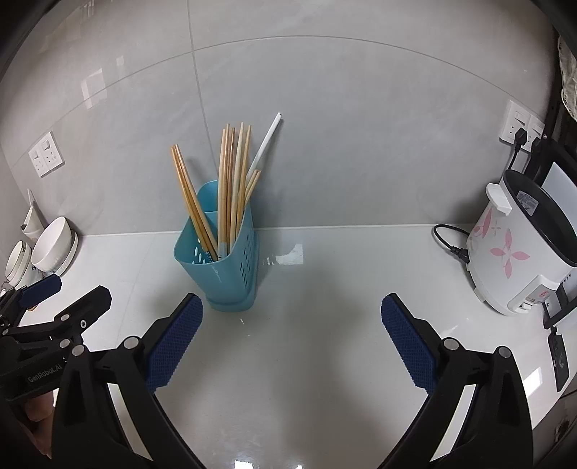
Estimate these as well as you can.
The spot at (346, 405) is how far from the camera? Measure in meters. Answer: about 0.209 m
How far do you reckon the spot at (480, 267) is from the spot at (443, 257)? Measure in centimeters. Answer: about 8.9 cm
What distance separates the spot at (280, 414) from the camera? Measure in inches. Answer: about 8.1 in
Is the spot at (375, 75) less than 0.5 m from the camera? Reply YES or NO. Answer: YES
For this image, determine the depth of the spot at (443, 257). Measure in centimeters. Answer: about 35.4 cm
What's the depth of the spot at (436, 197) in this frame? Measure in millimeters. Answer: about 350 mm
